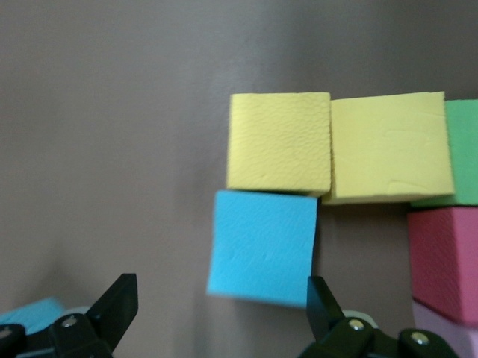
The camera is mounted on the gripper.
Along the camera's viewing axis, the sky blue block @ [264, 231] is 164 millimeters out.
The vertical component of the pink block @ [442, 234]'s offset from the gripper axis, in the wrist image, is 32 millimeters up.
In this image, the pink block @ [442, 234] sits on the gripper's right.
From the hand's current position, the sky blue block @ [264, 231] is to the right.
